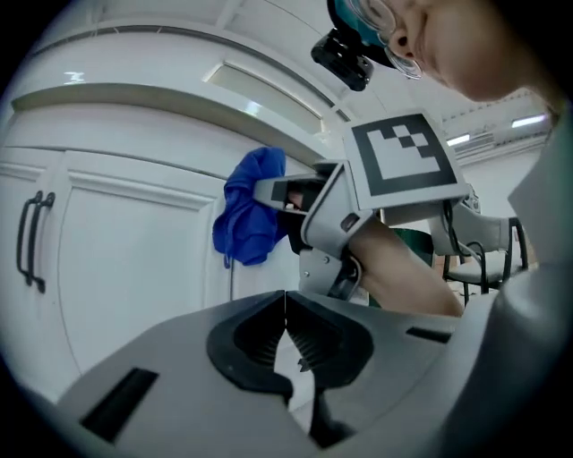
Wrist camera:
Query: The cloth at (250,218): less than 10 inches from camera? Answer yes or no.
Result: yes
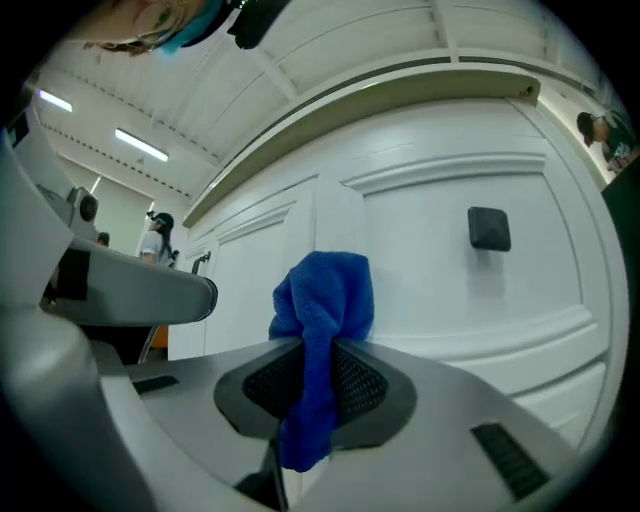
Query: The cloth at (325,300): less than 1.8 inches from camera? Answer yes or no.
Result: no
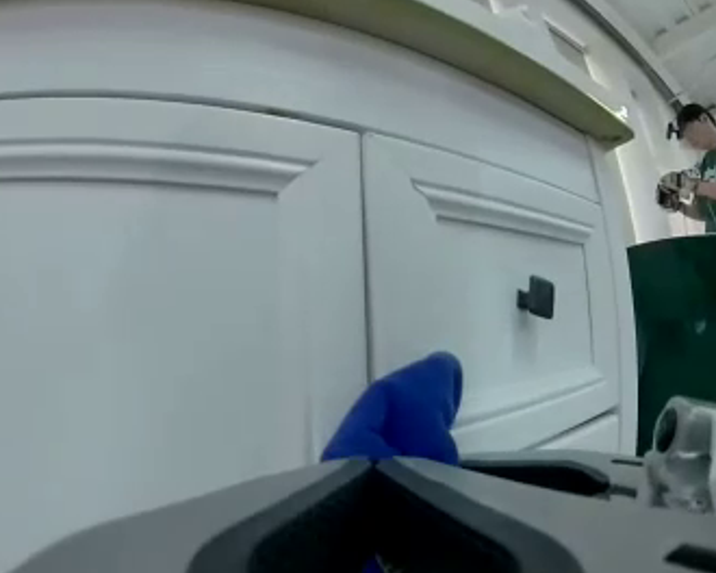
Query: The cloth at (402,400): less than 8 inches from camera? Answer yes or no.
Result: yes
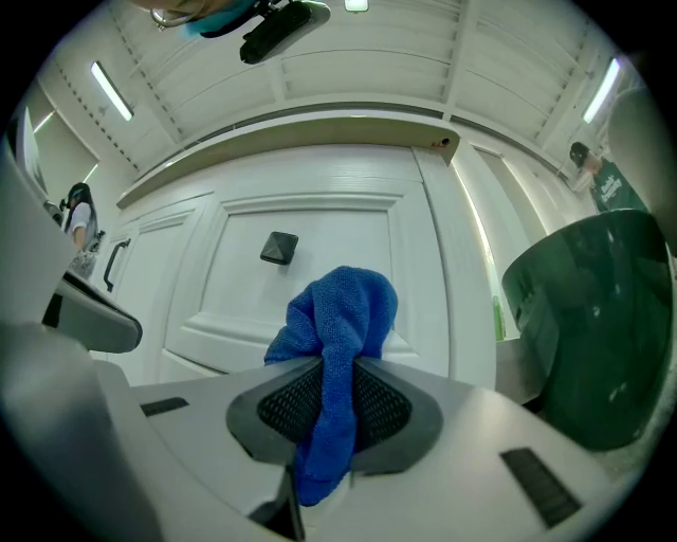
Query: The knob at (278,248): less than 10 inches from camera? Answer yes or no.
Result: yes
